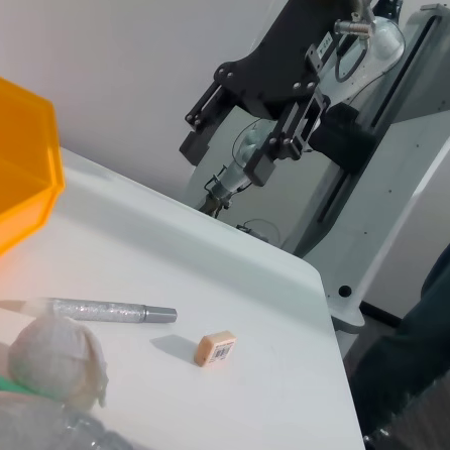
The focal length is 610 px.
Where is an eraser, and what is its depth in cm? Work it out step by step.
Position in the image: (216, 347)
Endpoints: (195, 354), (237, 339)
Span in the image = sqrt((237 - 195)**2 + (354 - 339)**2) = 45 px
Actual span ~ 3.6 cm
Distance from the camera = focal length * actual span / span in the image = 610 * 3.6 / 45 = 48.8 cm
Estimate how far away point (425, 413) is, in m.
2.245
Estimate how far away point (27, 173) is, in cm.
49.9
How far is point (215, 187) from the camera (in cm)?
202.4
